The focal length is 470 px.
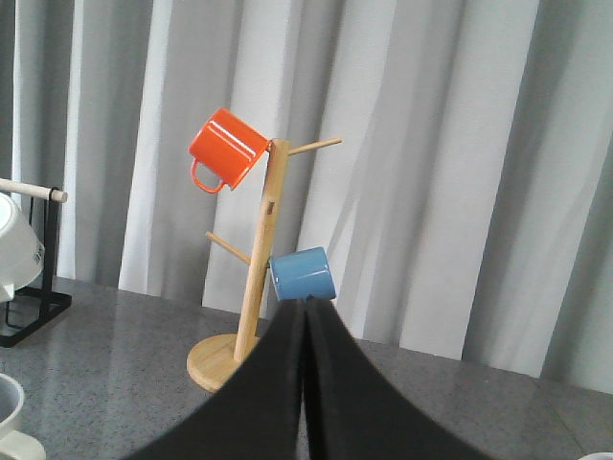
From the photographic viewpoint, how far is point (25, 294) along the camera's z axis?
26.18 inches

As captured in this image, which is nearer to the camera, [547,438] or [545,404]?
[547,438]

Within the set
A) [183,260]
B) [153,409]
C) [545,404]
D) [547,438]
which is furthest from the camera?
[183,260]

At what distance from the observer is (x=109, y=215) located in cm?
76.1

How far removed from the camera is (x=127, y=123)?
73.3 centimetres

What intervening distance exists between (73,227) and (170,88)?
0.271 metres

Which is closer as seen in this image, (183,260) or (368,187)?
(368,187)

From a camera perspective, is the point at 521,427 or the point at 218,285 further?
the point at 218,285

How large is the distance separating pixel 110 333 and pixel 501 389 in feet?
1.764

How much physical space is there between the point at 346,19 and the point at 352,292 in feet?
1.294

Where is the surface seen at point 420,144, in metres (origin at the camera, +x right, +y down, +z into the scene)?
(0.171, -0.108, 0.687)

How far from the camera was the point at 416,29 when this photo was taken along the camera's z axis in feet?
2.069

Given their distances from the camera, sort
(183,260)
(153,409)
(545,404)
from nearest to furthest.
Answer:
1. (153,409)
2. (545,404)
3. (183,260)

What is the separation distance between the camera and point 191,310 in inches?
28.57

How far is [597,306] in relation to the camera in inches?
27.70

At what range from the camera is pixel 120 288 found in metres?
0.758

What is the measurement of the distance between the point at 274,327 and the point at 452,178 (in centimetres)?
61.2

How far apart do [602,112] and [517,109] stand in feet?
0.332

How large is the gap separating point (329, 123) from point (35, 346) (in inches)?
18.50

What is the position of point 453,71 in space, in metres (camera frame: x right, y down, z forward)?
(0.205, -0.201, 0.647)

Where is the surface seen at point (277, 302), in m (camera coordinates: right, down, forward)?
(-0.041, 0.132, 0.743)

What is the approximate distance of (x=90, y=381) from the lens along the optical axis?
52.0 cm

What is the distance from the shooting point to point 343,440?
60 mm
